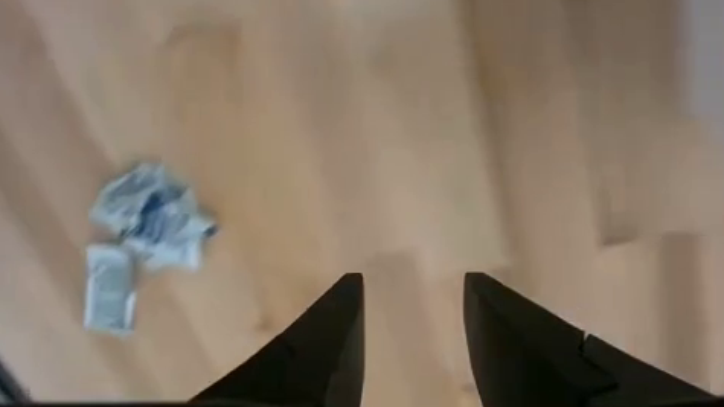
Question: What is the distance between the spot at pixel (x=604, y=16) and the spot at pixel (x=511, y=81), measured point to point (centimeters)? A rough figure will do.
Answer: 4 centimeters.

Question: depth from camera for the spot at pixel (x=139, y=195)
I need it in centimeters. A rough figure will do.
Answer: 25 centimeters.

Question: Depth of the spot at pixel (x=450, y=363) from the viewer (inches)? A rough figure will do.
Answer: 11 inches.

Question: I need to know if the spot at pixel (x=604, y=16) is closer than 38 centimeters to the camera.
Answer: Yes.

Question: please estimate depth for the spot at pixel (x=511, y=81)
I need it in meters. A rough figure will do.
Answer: 0.21 meters.

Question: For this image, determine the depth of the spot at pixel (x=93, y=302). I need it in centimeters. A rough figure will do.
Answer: 28 centimeters.

